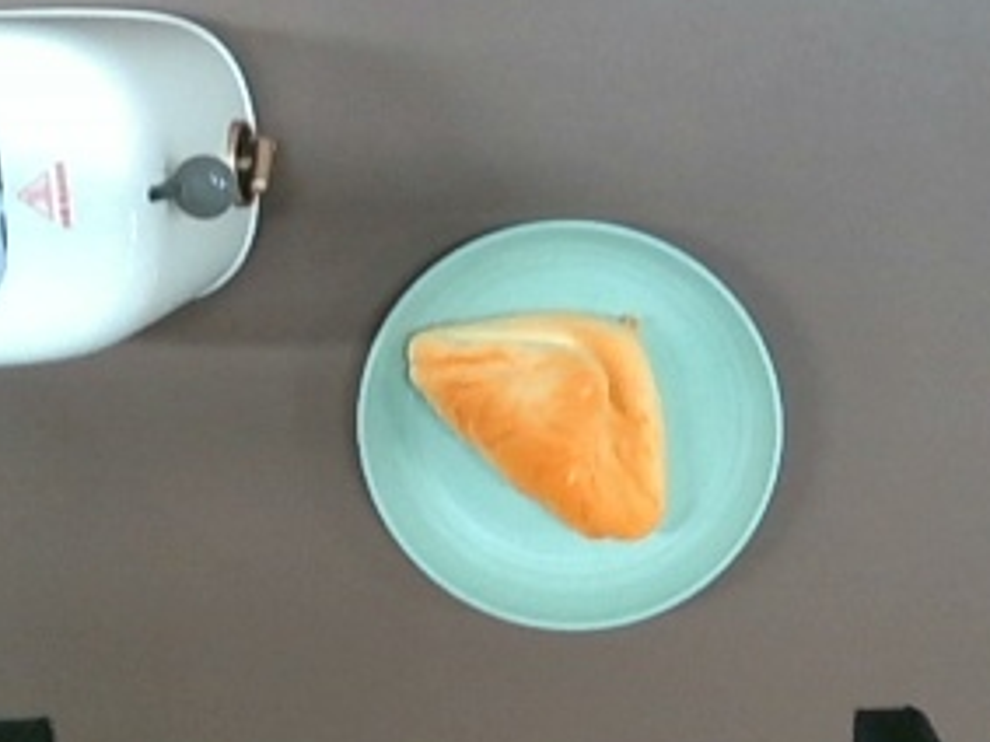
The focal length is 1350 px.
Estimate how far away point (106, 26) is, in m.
0.555
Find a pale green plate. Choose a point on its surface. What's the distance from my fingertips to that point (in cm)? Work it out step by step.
Where the fingertips would meet: at (469, 701), depth ≈ 15.5 cm
Pale green plate: at (456, 516), depth ≈ 65.8 cm
Forward = object depth - fingertip depth = 65.8 - 15.5 = 50.3 cm
Right of the fingertips ≈ -3.8 cm
Down from the fingertips ≈ 8.3 cm
Total distance = √(forward² + right² + down²) = √(50.3² + (-3.8)² + 8.3²) = 51.1 cm
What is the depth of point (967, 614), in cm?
66.3
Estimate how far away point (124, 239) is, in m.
0.486
